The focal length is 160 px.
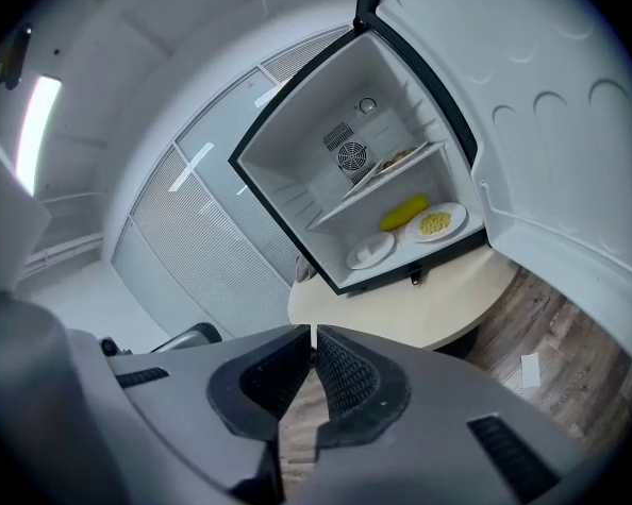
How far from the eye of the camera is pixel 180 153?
120.7cm

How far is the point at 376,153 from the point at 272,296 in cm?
160.2

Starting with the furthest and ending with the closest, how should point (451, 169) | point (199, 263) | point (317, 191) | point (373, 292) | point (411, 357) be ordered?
point (199, 263)
point (317, 191)
point (373, 292)
point (451, 169)
point (411, 357)

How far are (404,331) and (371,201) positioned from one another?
37.8 centimetres

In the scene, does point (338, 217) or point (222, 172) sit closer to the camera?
point (338, 217)

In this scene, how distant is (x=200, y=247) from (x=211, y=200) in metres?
0.537

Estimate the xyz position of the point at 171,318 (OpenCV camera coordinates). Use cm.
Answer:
(-222.0, 103.7, 188.2)

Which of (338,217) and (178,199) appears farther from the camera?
(178,199)

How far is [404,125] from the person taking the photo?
33.1cm

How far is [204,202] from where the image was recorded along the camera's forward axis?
1378 millimetres

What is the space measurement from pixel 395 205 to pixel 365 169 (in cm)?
14.4

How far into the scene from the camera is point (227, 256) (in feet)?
5.081

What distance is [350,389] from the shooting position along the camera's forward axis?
68mm

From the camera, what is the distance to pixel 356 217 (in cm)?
52.4

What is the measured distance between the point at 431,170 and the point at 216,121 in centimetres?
180.8

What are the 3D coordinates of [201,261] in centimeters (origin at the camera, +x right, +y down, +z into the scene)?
(-128.6, 10.2, 158.0)

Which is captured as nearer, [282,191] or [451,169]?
[451,169]

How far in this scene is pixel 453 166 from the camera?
0.237 metres

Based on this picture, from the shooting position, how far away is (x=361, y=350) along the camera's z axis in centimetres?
7.2

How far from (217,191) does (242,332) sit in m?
1.716

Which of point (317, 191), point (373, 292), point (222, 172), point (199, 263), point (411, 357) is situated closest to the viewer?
point (411, 357)

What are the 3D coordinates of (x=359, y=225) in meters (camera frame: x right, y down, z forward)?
(0.147, -0.091, 0.534)

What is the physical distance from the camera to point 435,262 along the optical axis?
32.8 centimetres
